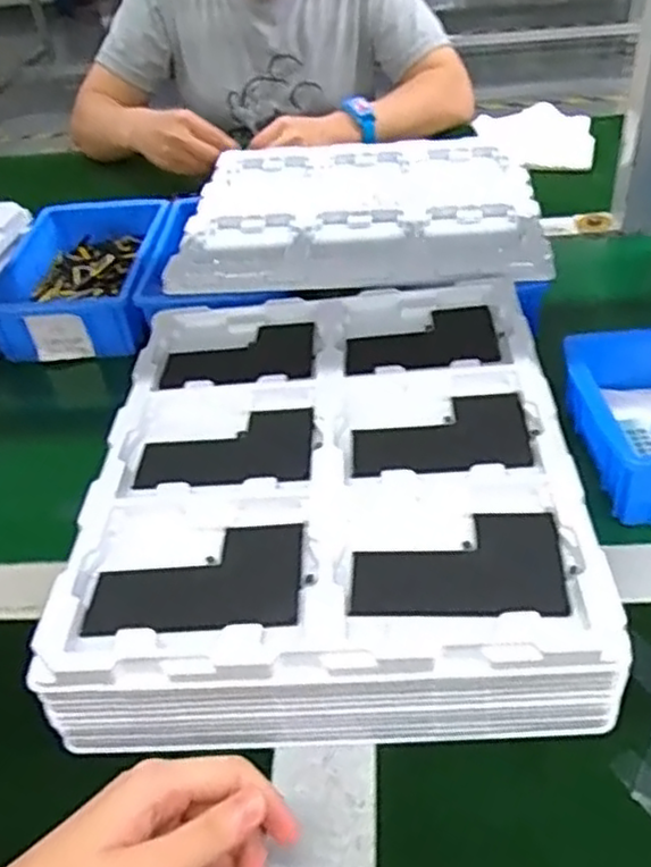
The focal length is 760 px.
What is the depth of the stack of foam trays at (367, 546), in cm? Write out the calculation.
Opposite edges: (31, 648), (632, 648)
Actual size: about 37.4 cm
Size in the image = 632 - 31 = 601 px
Depth = focal length * actual size / size in the image = 760 * 37.4 / 601 = 47.3 cm
